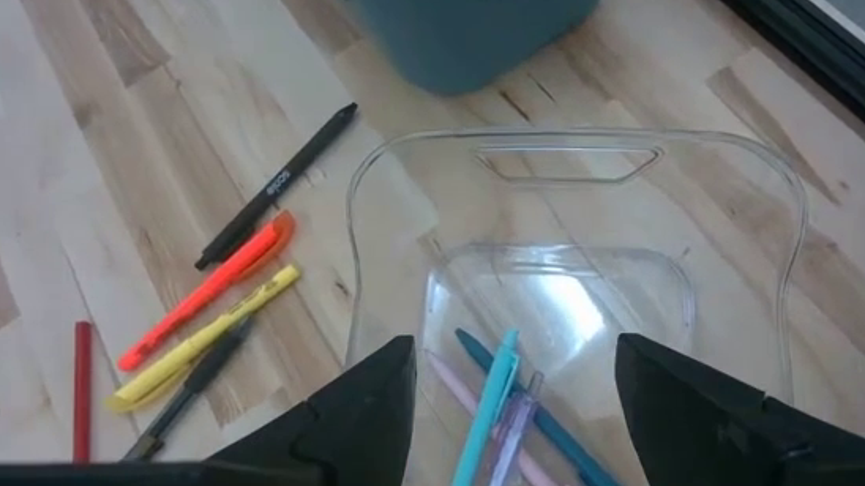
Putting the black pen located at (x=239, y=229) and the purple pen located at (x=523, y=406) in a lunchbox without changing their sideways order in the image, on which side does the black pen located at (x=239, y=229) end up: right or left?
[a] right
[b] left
[b] left
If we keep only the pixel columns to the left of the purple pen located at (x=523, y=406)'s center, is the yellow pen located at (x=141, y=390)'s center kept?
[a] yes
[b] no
[a] yes
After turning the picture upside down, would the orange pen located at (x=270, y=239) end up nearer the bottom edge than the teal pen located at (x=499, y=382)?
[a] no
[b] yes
[b] yes
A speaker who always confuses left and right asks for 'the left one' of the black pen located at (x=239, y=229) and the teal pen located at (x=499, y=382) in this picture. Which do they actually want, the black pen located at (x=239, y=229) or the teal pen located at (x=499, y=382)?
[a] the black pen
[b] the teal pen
[b] the teal pen
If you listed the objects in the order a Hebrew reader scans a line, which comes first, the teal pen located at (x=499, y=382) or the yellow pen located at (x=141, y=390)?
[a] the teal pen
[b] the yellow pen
[a] the teal pen
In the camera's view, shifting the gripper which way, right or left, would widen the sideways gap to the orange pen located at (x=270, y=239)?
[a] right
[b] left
[a] right
